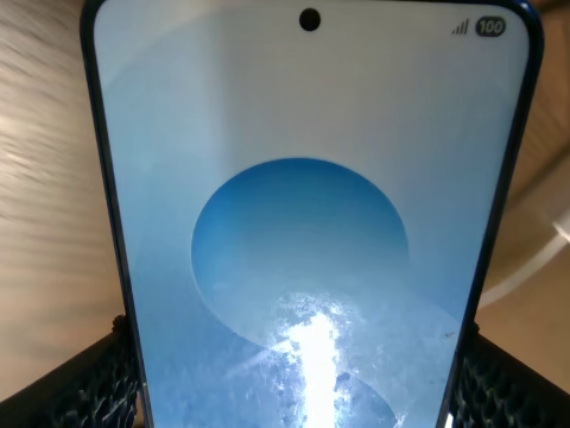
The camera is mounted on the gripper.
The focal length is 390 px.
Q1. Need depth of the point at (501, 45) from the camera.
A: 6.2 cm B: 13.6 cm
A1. A

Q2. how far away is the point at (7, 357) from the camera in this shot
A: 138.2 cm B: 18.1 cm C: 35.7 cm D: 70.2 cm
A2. B

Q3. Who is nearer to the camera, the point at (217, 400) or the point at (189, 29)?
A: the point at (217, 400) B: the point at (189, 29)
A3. B

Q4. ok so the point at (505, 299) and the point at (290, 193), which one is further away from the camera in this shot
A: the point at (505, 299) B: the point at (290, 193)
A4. A

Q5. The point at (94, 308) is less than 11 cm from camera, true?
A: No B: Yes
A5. A

